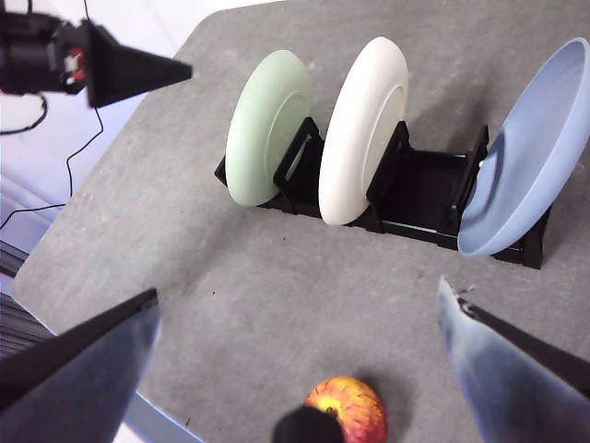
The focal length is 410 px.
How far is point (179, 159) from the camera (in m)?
0.772
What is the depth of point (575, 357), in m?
0.092
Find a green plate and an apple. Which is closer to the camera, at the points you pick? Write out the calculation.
Green plate: pixel (266, 125), depth ≈ 46.2 cm
Apple: pixel (348, 410), depth ≈ 35.0 cm
Compare the depths: 35.0 < 46.2
Closer: apple
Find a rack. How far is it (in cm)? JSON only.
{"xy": [416, 197], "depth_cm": 49.9}
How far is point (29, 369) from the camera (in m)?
0.081
